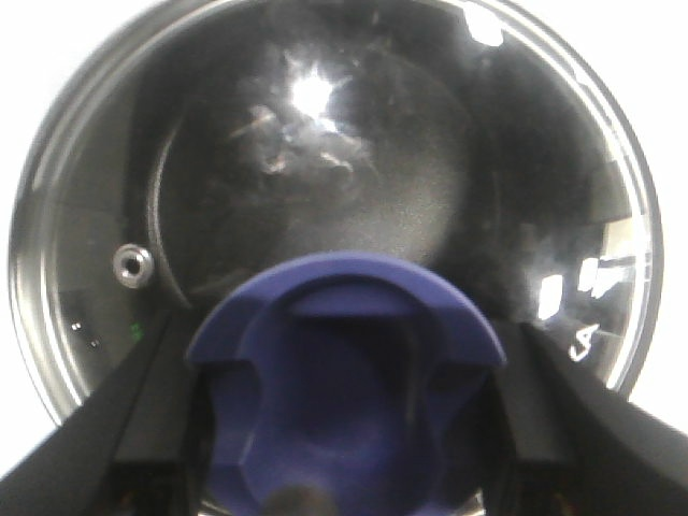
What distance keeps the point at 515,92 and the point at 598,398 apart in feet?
0.445

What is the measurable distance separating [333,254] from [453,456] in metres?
0.043

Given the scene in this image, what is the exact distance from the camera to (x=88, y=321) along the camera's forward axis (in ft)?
0.532

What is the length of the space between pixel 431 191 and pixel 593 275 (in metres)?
0.069

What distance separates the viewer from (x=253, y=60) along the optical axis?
182 mm

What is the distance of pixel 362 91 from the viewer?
19.4cm

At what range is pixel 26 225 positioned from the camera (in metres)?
0.150

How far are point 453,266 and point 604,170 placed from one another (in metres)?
0.066

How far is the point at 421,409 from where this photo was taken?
0.318 ft

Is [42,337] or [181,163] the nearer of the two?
[42,337]

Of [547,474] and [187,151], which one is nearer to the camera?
[547,474]

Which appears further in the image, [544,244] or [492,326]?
[544,244]

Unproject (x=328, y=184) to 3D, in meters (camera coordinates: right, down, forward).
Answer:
(-0.007, -0.020, 0.207)

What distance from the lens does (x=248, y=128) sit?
19.4 centimetres

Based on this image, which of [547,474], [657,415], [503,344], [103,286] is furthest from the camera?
[657,415]

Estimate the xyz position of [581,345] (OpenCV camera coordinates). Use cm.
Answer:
(8.2, 3.9, 18.4)

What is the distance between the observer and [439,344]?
91 mm

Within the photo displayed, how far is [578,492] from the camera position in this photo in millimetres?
81

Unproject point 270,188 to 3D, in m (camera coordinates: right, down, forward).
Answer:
(-0.029, -0.018, 0.207)

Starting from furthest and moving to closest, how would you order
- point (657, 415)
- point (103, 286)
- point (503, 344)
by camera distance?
point (657, 415), point (103, 286), point (503, 344)

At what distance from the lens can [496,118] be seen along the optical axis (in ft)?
0.672

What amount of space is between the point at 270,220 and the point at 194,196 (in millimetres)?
32

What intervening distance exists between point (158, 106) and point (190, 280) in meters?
0.072
